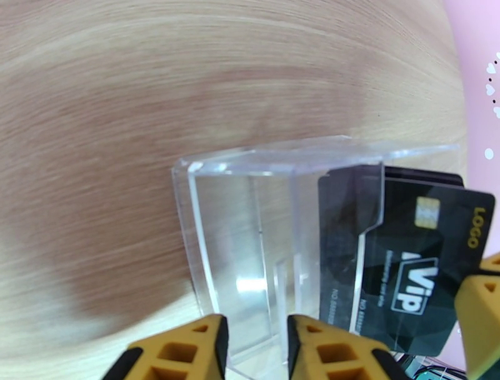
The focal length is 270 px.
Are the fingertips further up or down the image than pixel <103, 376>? Up
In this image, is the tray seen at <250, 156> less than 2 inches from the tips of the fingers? No
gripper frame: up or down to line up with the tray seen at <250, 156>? Up
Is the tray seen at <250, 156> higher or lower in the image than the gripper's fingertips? Higher
